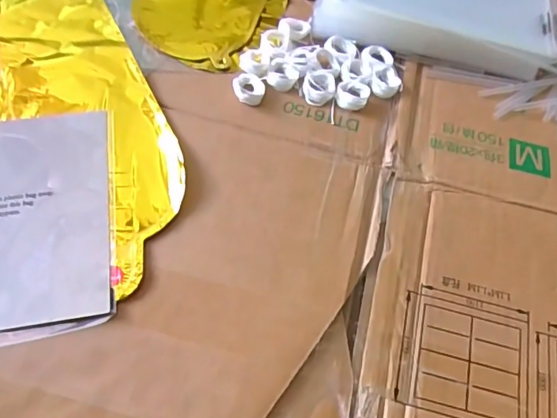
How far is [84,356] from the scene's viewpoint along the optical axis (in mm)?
306

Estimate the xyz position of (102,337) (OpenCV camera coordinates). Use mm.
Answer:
(-109, 80, 311)

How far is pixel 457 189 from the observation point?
1.262ft

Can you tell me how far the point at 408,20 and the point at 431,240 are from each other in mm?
211

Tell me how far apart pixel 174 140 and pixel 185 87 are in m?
0.062

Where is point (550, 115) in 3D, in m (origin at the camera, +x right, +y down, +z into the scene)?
(0.236, -0.081, 0.435)

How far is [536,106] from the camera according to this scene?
0.440 m

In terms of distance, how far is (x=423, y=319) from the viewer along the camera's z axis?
334mm

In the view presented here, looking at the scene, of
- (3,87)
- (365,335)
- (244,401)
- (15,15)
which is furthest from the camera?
(15,15)

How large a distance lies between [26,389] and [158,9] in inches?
13.32

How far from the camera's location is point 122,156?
37.7 centimetres

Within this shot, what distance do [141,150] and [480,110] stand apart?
11.22 inches

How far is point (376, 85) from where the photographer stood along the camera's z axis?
17.03 inches

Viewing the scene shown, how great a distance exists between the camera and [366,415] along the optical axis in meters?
0.302

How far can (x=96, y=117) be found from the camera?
1.302 ft

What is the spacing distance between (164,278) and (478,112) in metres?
0.296

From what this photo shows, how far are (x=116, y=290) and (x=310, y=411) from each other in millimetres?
144

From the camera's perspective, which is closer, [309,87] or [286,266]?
[286,266]

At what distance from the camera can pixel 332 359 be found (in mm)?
317

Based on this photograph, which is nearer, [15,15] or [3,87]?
[3,87]

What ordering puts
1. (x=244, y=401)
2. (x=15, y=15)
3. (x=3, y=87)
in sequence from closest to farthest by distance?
(x=244, y=401), (x=3, y=87), (x=15, y=15)

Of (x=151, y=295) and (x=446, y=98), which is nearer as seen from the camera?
(x=151, y=295)

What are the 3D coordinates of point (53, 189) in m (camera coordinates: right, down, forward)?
(-0.164, -0.014, 0.365)
